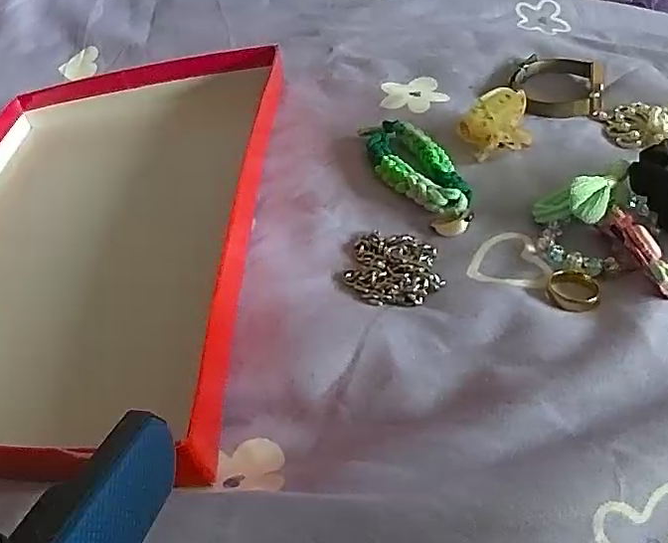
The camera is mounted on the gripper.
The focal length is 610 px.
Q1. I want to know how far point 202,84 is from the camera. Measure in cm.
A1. 39.6 cm

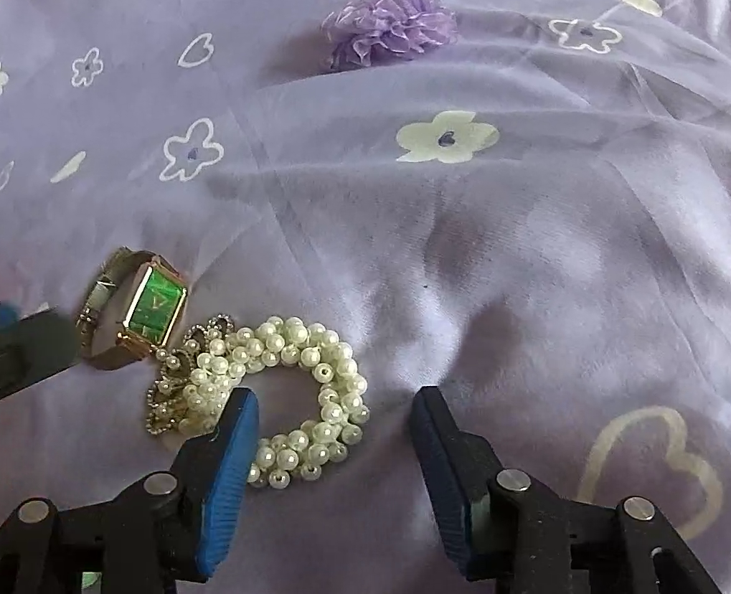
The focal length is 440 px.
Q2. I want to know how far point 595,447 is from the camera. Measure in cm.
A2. 9.4 cm

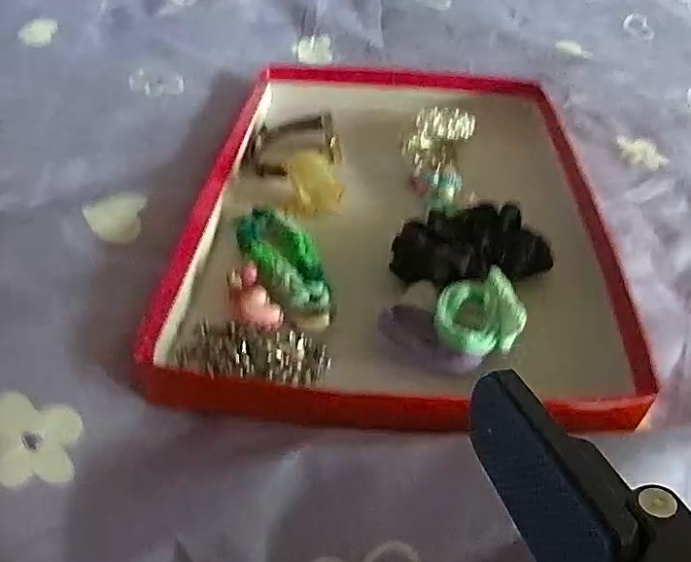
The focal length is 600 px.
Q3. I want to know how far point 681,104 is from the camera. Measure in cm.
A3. 46.5 cm

